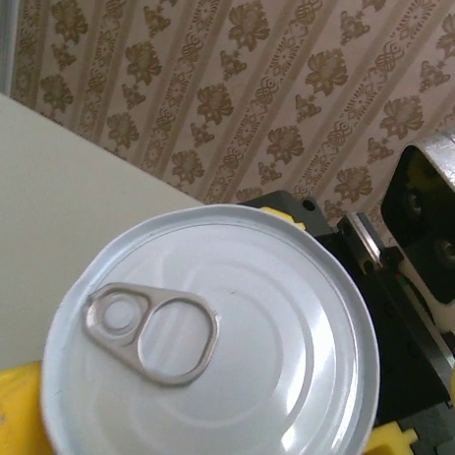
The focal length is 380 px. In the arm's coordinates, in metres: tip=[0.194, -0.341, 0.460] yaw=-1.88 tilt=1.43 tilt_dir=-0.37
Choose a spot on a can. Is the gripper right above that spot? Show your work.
Can: pixel (212, 345)
Where the gripper would land: (259, 375)
Error right in the image ≈ -0.014 m
Error up in the image ≈ -0.001 m
Image right, in the arm's axes = (cos(yaw), sin(yaw)) = (cos(-1.88), sin(-1.88)) = (-0.304, -0.953)
Image up, in the arm's axes = (-sin(yaw), cos(yaw)) = (0.953, -0.304)
Move = error right × image right + error up × image up = -0.014 × (-0.304, -0.953) + (-0.001) × (0.953, -0.304) = (0.003, 0.014) m
Goal = tip + move = (0.194, -0.341) + (0.003, 0.014) = (0.197, -0.327) m
Distance to move = √(0.003² + 0.014²) = 0.014 m
Lined up (within 0.02 m)? 0.014 < 0.02, so yes
